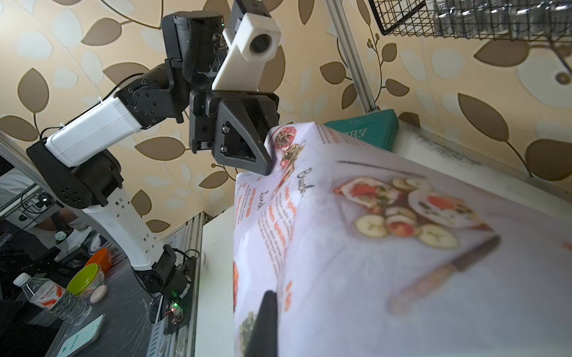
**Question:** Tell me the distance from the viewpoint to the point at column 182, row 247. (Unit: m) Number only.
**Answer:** 0.844

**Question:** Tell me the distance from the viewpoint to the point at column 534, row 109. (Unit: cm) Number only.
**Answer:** 38.2

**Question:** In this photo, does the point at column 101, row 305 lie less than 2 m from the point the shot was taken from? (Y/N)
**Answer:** Y.

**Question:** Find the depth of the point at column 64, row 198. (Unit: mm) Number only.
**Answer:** 413

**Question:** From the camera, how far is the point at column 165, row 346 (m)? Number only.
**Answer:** 0.580

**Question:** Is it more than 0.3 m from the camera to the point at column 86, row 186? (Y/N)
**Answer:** Y.

